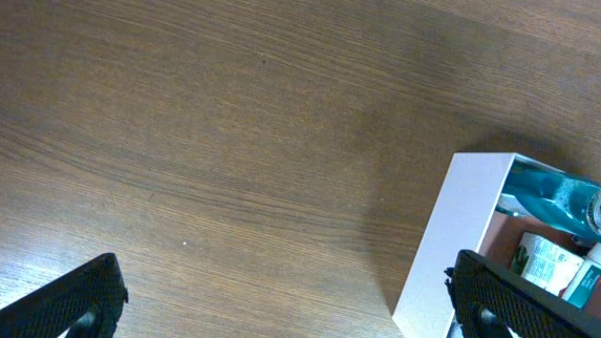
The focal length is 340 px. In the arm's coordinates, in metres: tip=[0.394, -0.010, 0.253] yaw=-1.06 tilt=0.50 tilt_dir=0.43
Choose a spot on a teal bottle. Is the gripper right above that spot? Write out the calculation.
Teal bottle: at (567, 201)
Where the gripper would land: (278, 192)
Gap right in the picture ≈ 0.195 m
Gap up in the picture ≈ 0.006 m, after correcting for the viewing angle (in raw pixels, the point is below the landing spot)
Picture right, in the arm's axes = (cos(yaw), sin(yaw)) = (cos(-1.06), sin(-1.06)) = (0.489, -0.872)
Picture up, in the arm's axes = (-sin(yaw), cos(yaw)) = (0.872, 0.489)
Move = gap right · picture right + gap up · picture up = 0.195 · (0.489, -0.872) + 0.006 · (0.872, 0.489) = (0.101, -0.167) m
Goal = tip + move = (0.394, -0.010) + (0.101, -0.167) = (0.495, -0.177) m
Length of the move = √(0.101² + (-0.167)²) = 0.195 m
Lined up (within 0.02 m)? 0.195 ≥ 0.02, so no
